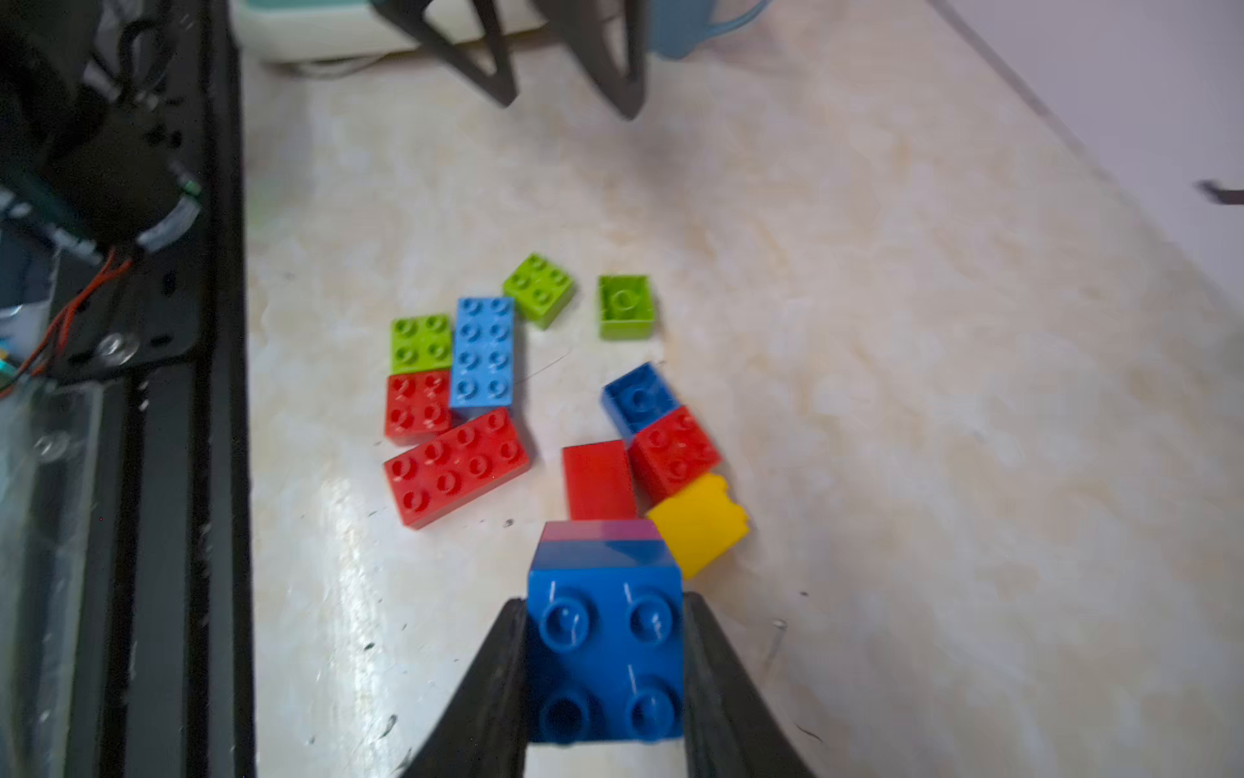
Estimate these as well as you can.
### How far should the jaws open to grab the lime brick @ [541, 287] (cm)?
3.4 cm, roughly.

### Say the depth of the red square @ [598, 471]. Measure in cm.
21.0 cm.

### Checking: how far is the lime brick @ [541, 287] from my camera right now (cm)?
Estimated at 25.5 cm.

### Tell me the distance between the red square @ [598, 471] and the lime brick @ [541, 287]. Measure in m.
Straight line: 0.107 m.

